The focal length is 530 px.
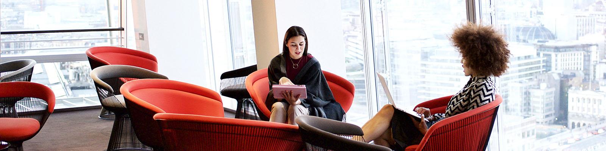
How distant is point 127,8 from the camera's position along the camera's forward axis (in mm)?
8805

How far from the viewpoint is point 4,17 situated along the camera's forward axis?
26.8ft

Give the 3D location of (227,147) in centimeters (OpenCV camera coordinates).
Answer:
(-34, 33, 239)

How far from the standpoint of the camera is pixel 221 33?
7.34m

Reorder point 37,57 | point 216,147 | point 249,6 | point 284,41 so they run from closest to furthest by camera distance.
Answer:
point 216,147, point 284,41, point 249,6, point 37,57

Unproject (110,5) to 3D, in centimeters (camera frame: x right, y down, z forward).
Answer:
(-319, -117, 877)

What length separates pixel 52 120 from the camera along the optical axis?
711 centimetres

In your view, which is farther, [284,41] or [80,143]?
[80,143]

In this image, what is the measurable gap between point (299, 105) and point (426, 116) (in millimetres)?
878

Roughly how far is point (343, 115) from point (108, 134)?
3.26m

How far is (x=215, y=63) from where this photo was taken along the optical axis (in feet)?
25.1

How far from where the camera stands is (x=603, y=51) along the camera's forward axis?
300 centimetres

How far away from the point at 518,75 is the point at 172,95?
2.31m

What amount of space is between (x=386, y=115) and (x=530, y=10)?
118cm

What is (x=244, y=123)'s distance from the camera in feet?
7.60

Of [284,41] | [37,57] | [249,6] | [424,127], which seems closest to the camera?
[424,127]

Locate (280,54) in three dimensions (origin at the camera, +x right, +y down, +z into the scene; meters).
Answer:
(-0.17, -0.16, 3.92)

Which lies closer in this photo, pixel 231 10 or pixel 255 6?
pixel 255 6

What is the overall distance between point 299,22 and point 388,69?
91 cm

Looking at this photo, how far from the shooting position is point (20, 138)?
376 centimetres

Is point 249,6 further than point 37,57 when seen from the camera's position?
No

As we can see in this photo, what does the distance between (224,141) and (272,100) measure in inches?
52.3

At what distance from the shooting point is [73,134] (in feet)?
19.6
